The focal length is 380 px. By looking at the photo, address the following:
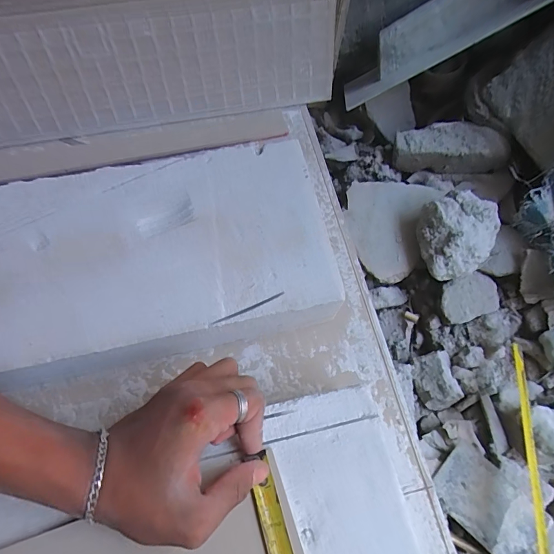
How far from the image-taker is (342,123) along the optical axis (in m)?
0.664

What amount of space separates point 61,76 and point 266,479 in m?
0.493

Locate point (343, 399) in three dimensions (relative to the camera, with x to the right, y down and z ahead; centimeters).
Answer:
(5.6, 10.3, 31.7)

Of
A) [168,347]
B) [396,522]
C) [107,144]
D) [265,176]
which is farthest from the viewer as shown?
[107,144]

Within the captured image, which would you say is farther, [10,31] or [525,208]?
[525,208]

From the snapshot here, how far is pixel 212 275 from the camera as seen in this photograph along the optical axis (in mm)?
359

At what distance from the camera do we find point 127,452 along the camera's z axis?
9.59 inches

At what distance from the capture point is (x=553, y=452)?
43.5cm

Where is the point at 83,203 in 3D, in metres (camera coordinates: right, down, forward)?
(-0.197, -0.075, 0.385)

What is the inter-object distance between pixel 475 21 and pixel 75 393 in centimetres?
67.0

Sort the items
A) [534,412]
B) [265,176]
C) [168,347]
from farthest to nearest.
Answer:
1. [534,412]
2. [265,176]
3. [168,347]

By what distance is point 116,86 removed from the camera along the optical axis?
0.468 m

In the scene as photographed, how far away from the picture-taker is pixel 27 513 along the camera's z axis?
0.271m

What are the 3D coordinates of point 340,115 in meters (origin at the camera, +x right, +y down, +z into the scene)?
(0.112, -0.283, 0.665)

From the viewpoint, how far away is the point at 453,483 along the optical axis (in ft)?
1.413

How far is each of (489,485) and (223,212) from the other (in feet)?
1.390

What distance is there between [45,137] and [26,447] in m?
0.418

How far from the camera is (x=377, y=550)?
273mm

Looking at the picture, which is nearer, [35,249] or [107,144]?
[35,249]

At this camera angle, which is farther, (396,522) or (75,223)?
(75,223)

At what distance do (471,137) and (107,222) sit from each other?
49.8cm

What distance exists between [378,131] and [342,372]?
0.416 metres

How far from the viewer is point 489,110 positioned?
0.536 meters
